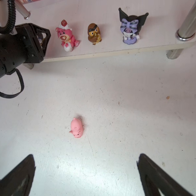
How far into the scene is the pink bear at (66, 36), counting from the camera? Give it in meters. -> 0.271 meters, roughly.
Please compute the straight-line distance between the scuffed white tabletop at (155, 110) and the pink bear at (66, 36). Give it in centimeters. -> Straight line: 27.5 centimeters.
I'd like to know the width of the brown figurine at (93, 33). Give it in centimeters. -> roughly 3.0 centimeters
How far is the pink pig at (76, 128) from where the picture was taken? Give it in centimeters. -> It's roughly 29.3 centimeters from the lens.
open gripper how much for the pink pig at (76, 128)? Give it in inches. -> Looks like 1.4 inches.
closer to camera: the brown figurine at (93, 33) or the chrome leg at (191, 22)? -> It's the chrome leg.
